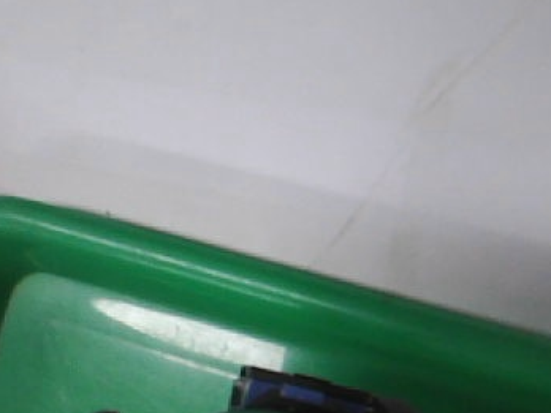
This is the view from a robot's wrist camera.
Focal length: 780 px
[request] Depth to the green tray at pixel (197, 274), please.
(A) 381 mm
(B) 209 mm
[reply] B
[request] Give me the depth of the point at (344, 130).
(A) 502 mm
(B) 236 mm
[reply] B
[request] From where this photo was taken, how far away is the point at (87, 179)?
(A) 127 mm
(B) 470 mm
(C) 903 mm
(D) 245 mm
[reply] D
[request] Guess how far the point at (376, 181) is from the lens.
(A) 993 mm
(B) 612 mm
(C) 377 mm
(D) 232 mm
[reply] D
